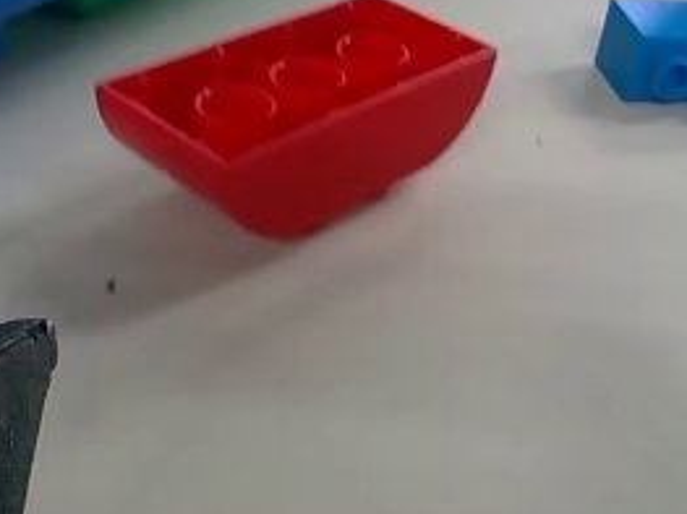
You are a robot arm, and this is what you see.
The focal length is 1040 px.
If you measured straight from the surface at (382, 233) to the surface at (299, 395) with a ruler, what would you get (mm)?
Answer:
43 mm
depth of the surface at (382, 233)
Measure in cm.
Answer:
18.2 cm
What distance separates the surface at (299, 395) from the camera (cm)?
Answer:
14.9 cm
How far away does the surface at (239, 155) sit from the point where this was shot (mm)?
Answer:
162 mm
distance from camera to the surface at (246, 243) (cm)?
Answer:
17.7 cm
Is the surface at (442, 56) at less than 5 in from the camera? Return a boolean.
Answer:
False
